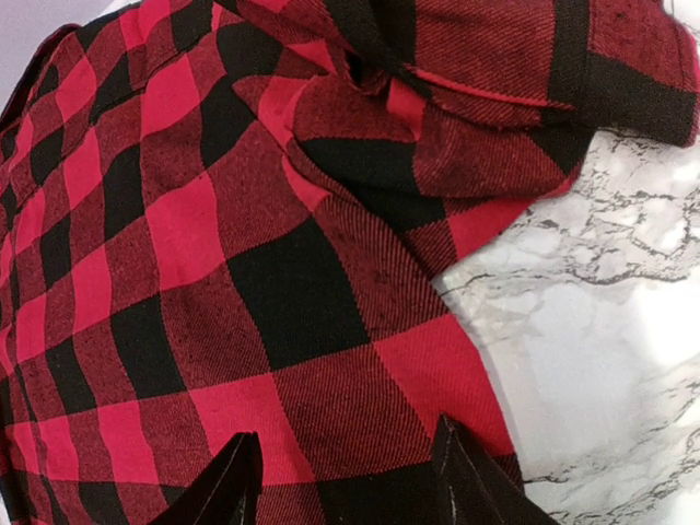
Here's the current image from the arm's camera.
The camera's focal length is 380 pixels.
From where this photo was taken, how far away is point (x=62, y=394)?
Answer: ~0.168 metres
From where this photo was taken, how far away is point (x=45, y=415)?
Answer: ~0.174 metres
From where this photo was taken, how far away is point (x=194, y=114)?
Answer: ~0.152 metres
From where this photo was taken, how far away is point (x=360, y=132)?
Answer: ~0.103 metres
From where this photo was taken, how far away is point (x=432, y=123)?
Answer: ~0.093 metres
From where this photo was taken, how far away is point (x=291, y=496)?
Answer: ~0.109 metres
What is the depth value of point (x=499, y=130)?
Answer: ~0.090 metres
